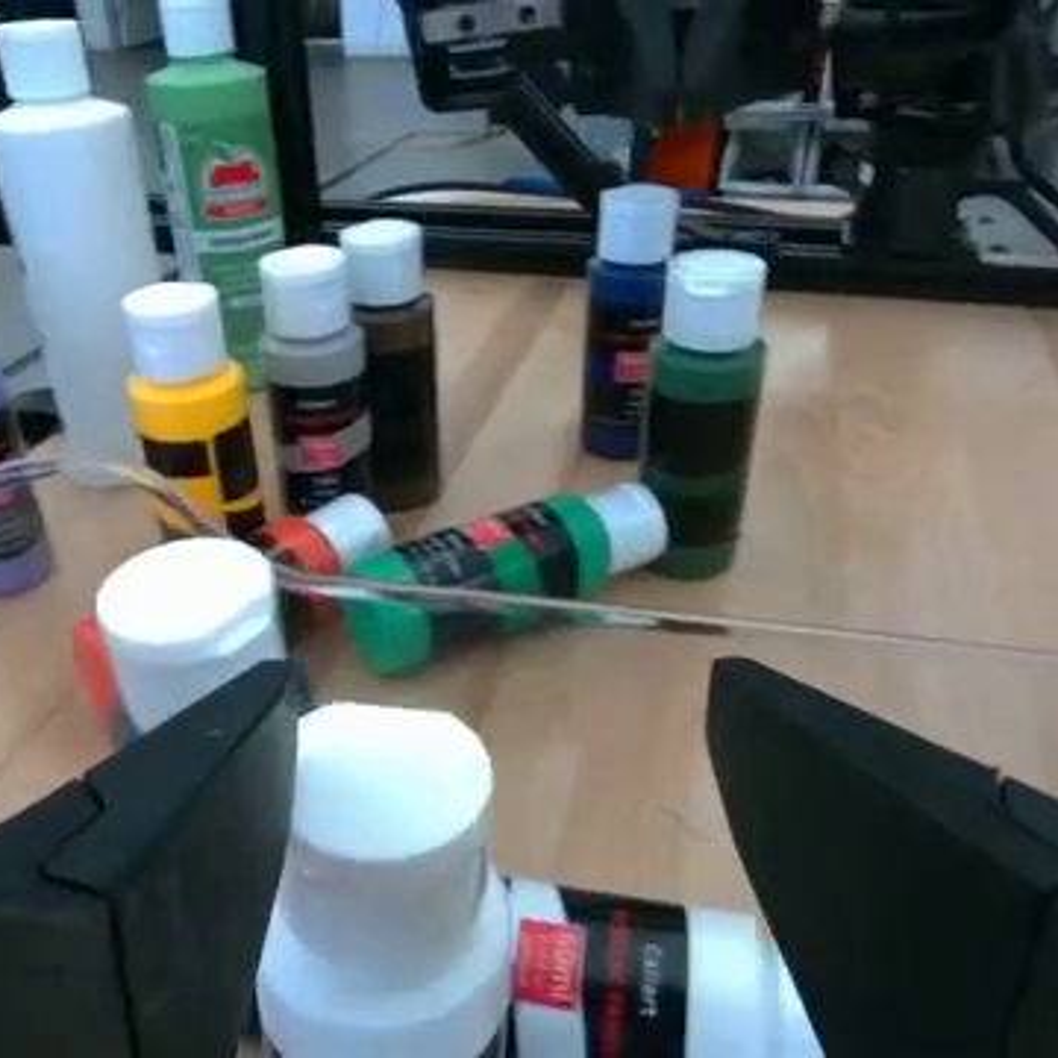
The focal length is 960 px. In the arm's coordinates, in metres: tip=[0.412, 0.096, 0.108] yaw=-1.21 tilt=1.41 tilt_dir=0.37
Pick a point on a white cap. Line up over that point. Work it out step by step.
White cap: at (383, 824)
Where the gripper would land: (500, 780)
Error right in the picture ~ -0.014 m
Error up in the picture ~ -0.006 m
Picture right, in the arm's axes = (cos(yaw), sin(yaw)) = (cos(-1.21), sin(-1.21)) = (0.353, -0.936)
Picture up, in the arm's axes = (-sin(yaw), cos(yaw)) = (0.936, 0.353)
Move = error right * picture right + error up * picture up = -0.014 * (0.353, -0.936) + (-0.006) * (0.936, 0.353) = (-0.011, 0.011) m
Goal = tip + move = (0.412, 0.096) + (-0.011, 0.011) = (0.401, 0.107) m
Distance to move = sqrt((-0.011)**2 + 0.011**2) = 0.016 m
Already lined up (within 0.02 m)? 0.016 < 0.02, so yes
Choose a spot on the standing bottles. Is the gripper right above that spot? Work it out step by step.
Standing bottles: at (315, 371)
Where the gripper would land: (500, 780)
Error right in the picture ~ -0.042 m
Error up in the picture ~ 0.198 m
Picture right, in the arm's axes = (cos(yaw), sin(yaw)) = (cos(-1.21), sin(-1.21)) = (0.353, -0.936)
Picture up, in the arm's axes = (-sin(yaw), cos(yaw)) = (0.936, 0.353)
Move = error right * picture right + error up * picture up = -0.042 * (0.353, -0.936) + 0.198 * (0.936, 0.353) = (0.171, 0.109) m
Goal = tip + move = (0.412, 0.096) + (0.171, 0.109) = (0.583, 0.205) m
Distance to move = sqrt(0.171**2 + 0.109**2) = 0.203 m
Lined up (within 0.02 m)? 0.203 >= 0.02, so no
